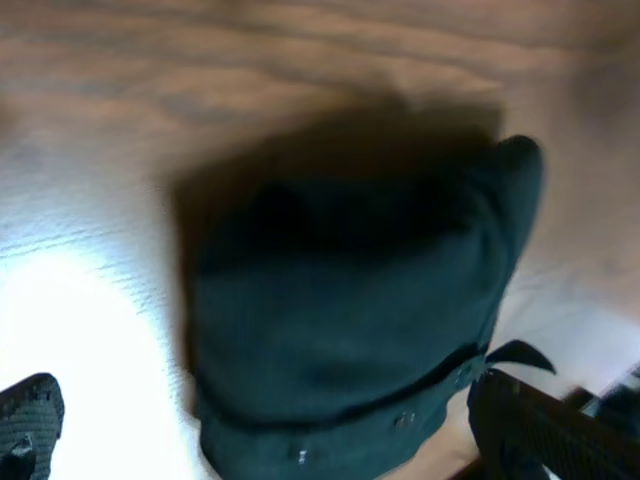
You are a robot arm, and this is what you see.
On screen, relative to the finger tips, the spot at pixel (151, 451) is lower.
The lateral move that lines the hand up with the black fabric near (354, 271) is 3.3 centimeters right.
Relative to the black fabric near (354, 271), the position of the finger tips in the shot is lower.
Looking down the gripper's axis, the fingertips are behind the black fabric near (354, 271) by 6.8 centimeters.
